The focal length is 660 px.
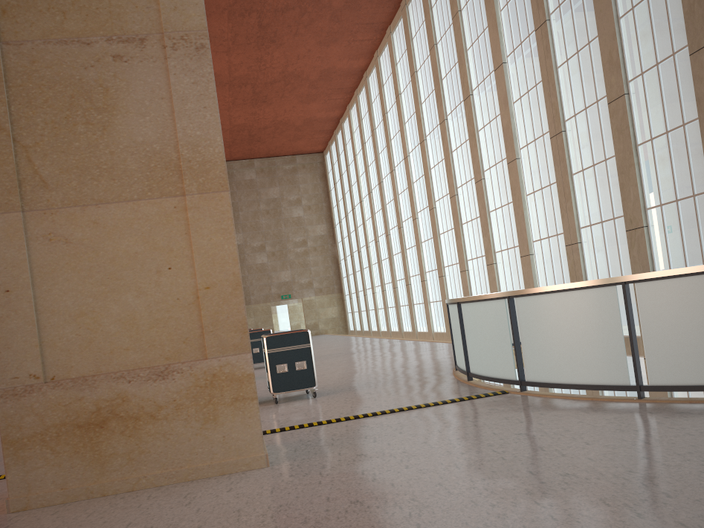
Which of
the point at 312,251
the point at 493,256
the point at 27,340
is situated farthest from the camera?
the point at 312,251

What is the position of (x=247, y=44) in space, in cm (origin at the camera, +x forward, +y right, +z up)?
(3751, -580, 1221)

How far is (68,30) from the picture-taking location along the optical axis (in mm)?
8294

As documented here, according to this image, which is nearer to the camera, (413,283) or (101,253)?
(101,253)

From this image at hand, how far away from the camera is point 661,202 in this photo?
1658 centimetres

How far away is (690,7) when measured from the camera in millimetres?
14836

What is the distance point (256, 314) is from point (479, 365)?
5018 centimetres

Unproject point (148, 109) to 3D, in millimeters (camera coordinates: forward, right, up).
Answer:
(8367, -2543, 1920)

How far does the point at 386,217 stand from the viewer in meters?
43.4

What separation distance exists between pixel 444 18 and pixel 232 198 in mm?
36235

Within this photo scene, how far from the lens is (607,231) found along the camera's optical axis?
62.5 ft

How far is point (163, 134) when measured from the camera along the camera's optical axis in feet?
27.5

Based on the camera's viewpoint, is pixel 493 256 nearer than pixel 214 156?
No

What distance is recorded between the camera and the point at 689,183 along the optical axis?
15580mm

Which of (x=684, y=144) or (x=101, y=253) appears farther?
(x=684, y=144)

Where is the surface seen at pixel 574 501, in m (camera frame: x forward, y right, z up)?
(5.28, 1.82, -1.95)

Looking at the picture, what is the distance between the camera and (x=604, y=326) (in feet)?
31.3

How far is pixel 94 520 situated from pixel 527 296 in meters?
7.30

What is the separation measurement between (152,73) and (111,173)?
1.37 m

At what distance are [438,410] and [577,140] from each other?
494 inches

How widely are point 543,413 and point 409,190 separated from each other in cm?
2901

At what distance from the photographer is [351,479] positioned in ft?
22.9

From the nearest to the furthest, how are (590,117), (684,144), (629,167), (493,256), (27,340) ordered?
(27,340), (684,144), (629,167), (590,117), (493,256)
